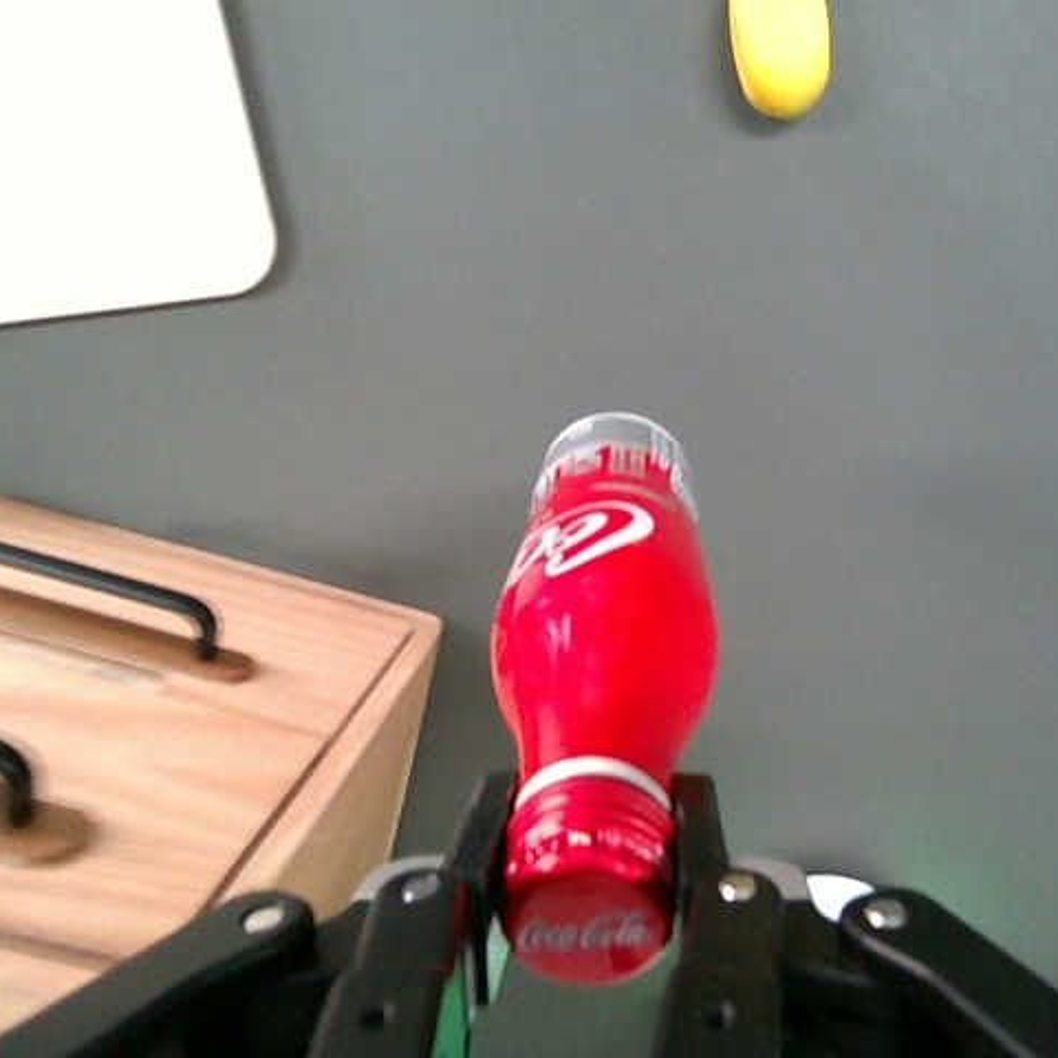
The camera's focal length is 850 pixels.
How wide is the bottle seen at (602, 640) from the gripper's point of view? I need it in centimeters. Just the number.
4.1
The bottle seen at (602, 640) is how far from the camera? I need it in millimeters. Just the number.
155
